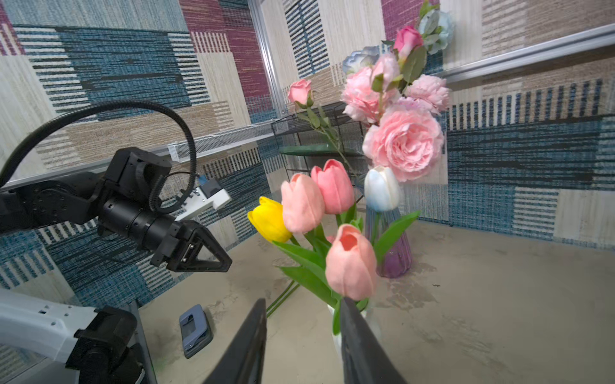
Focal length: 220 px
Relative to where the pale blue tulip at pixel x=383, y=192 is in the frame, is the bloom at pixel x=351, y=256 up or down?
down
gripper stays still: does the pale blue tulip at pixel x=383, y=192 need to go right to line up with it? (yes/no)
no
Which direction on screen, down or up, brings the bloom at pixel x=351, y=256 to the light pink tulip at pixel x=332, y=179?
up
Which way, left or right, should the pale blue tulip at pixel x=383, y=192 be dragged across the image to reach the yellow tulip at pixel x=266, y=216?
left
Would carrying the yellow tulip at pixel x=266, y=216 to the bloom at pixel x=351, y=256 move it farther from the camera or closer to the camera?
closer
